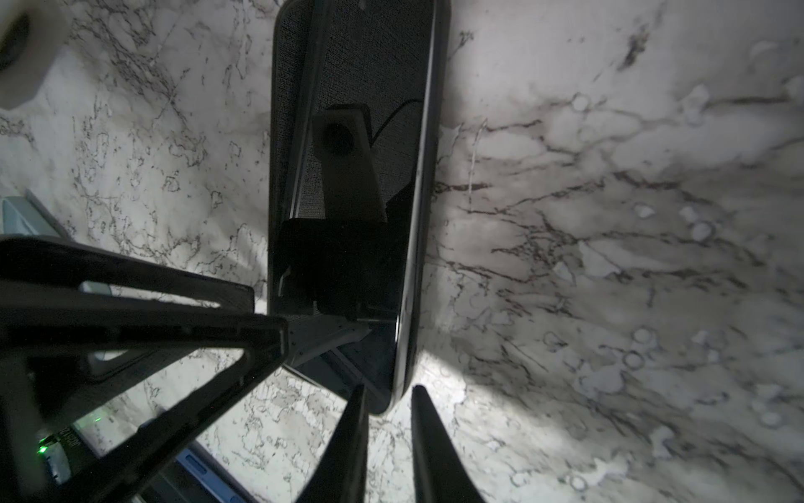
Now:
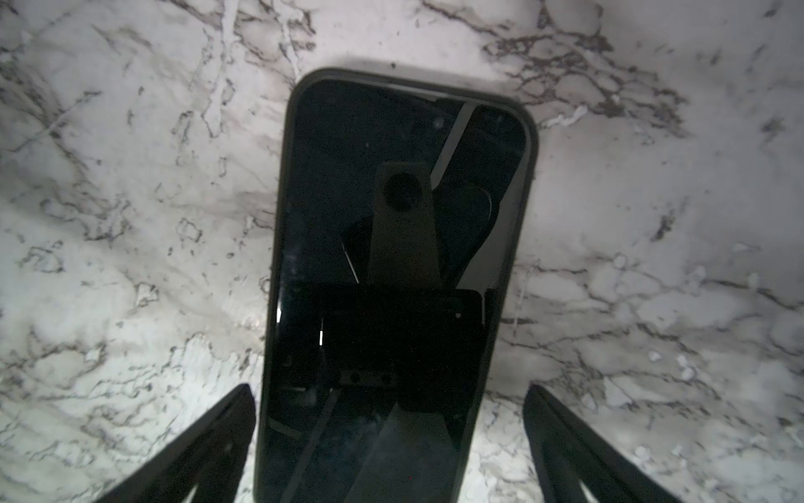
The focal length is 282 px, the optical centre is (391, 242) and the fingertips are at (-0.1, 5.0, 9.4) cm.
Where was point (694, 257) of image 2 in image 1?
[686, 76]
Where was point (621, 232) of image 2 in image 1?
[577, 69]
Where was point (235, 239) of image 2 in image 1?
[258, 150]
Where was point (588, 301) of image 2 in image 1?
[547, 155]
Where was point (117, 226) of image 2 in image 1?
[201, 154]
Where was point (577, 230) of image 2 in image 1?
[524, 79]
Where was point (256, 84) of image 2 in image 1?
[262, 32]
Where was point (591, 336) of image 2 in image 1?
[555, 194]
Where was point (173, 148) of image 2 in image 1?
[223, 93]
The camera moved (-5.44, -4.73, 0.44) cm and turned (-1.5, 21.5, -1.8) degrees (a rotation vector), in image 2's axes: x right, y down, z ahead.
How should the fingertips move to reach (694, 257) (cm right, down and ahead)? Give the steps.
Same point in image 1: (686, 76)
Lens distortion: small
Without the rotation = (686, 76) rotated by (1.5, -21.5, 1.8) degrees = (527, 114)
Shift in x = 527 - 694 = -167 px
Pixels from centre = 527 - 391 = 136 px
Depth = (focal length × move right - pixels from centre × move ahead) / shift = (282 × (-5.44) - 136 × 0.44) / (-167) = (-1534.08 - 59.84) / (-167) = -1593.92 / (-167) = 9.5 cm
Right of the camera = (x - centre x) × depth / focal length = (694 - 391) × 9.5 / 282 = 10.2 cm
Down from the camera = (y - centre y) × depth / focal length = (257 - 242) × 9.5 / 282 = 0.5 cm
Offset = (right, down, depth) - fingertips = (10.2, 0.5, 9.5) - (-0.1, 5.0, 9.4) = (10.3, -4.5, 0.1) cm
If I closed now, would that point be between the fingertips? no
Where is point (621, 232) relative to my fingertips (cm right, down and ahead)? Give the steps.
Same point in image 1: (577, 69)
Lens distortion: small
Without the rotation = (577, 69) rotated by (1.5, -21.5, 1.8) degrees = (456, 89)
Shift in x = 456 - 621 = -165 px
Pixels from centre = 456 - 391 = 65 px
Depth = (focal length × move right - pixels from centre × move ahead) / shift = (282 × (-5.44) - 65 × 0.44) / (-165) = (-1534.08 - 28.6) / (-165) = -1562.68 / (-165) = 9.5 cm
Right of the camera = (x - centre x) × depth / focal length = (621 - 391) × 9.5 / 282 = 7.7 cm
Down from the camera = (y - centre y) × depth / focal length = (232 - 242) × 9.5 / 282 = -0.3 cm
Offset = (right, down, depth) - fingertips = (7.7, -0.3, 9.5) - (-0.1, 5.0, 9.4) = (7.8, -5.3, 0.1) cm
If I closed now, would that point be between the fingertips? no
